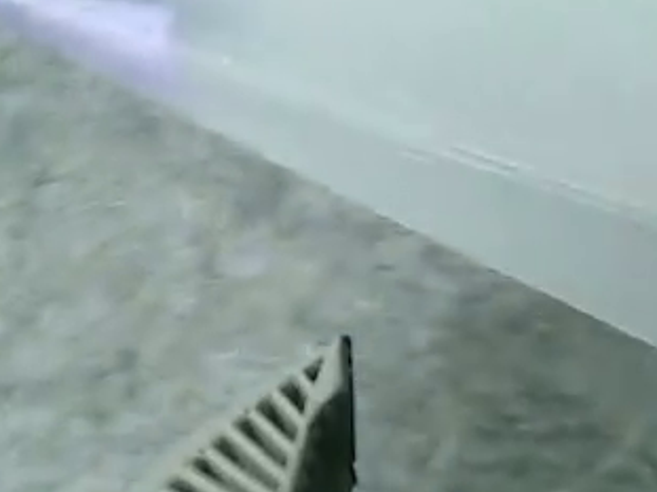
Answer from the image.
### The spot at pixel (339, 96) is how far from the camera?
The distance between the camera and the spot at pixel (339, 96) comes out to 0.223 m.

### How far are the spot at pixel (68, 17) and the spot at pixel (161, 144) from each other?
The distance separating the spot at pixel (68, 17) and the spot at pixel (161, 144) is roughly 0.047 m.

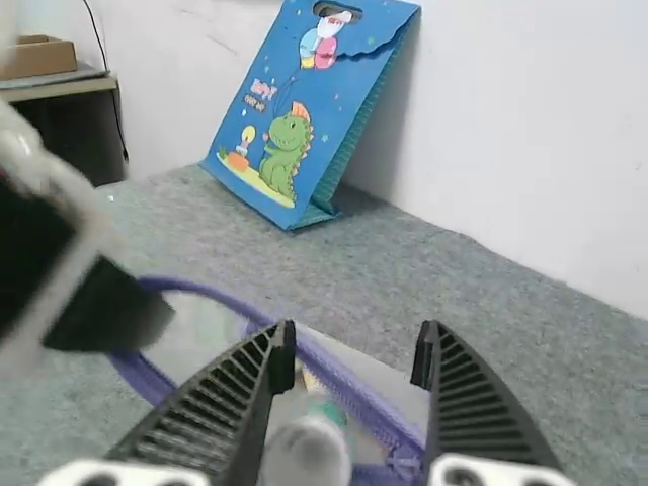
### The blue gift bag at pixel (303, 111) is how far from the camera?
The distance between the camera and the blue gift bag at pixel (303, 111) comes out to 0.530 m.

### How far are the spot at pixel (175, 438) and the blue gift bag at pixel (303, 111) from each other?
The distance separating the spot at pixel (175, 438) and the blue gift bag at pixel (303, 111) is roughly 0.487 m.

